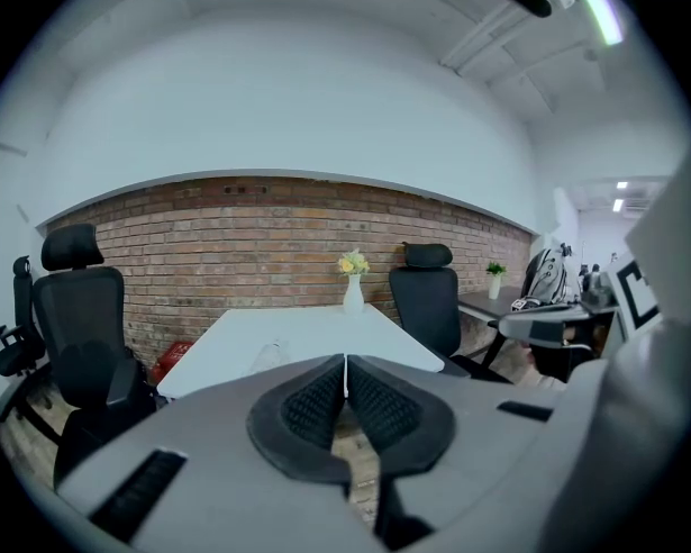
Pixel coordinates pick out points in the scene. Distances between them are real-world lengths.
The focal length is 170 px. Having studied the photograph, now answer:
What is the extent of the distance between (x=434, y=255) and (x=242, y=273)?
3.585ft

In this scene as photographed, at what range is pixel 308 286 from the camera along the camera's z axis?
0.92 meters

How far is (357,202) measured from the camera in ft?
3.00

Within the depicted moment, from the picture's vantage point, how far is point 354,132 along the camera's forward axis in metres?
0.70

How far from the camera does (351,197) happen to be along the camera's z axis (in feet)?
2.95

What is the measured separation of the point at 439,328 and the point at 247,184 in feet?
4.40

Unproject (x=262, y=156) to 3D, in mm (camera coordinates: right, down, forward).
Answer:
(-373, -536, 619)

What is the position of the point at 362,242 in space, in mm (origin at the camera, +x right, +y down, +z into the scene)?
(97, -197, 960)

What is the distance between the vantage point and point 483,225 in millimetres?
1262

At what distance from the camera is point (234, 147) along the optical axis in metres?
0.57

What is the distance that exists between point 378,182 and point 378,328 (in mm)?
730

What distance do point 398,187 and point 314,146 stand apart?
0.50 m

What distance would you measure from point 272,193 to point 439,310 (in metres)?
1.15

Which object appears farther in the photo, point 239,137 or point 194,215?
point 194,215

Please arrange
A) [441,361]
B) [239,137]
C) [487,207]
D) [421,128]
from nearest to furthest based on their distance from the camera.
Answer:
1. [441,361]
2. [239,137]
3. [421,128]
4. [487,207]

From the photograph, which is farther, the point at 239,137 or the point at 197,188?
the point at 197,188

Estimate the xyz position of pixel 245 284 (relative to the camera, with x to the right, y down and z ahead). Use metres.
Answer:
(-0.530, 0.047, 0.825)

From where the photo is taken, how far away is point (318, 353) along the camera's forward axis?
524mm

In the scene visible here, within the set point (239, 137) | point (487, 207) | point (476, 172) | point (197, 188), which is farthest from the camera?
point (487, 207)

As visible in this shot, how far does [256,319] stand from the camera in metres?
0.74

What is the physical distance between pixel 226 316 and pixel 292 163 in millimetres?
796

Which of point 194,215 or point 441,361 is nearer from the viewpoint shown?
point 441,361

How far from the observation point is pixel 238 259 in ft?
2.61
